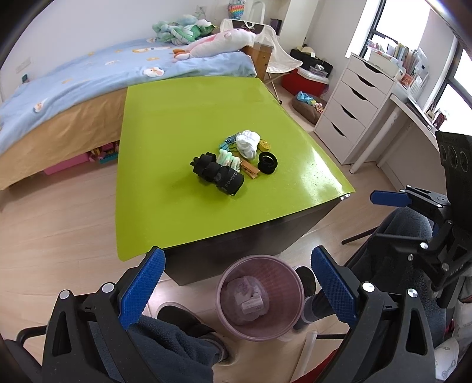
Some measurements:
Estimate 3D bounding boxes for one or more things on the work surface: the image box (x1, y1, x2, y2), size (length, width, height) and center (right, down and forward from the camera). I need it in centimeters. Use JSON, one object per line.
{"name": "black tape roll", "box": [257, 152, 278, 174], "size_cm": [3.8, 3.5, 2.1], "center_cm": [5.6, -5.0, 32.3]}

